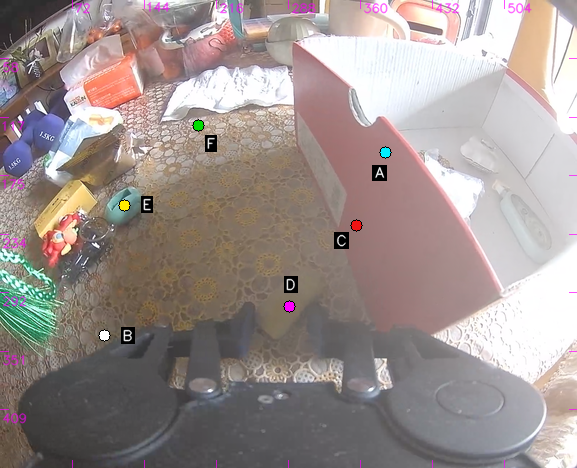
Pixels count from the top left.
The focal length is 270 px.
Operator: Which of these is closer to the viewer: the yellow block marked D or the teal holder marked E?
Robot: The yellow block is closer.
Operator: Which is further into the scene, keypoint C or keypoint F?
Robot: It's keypoint F.
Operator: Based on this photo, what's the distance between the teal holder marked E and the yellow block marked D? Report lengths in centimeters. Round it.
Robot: Just about 16cm.
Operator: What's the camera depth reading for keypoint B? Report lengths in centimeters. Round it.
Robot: 16cm.
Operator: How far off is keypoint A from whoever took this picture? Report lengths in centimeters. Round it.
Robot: That's 10cm.
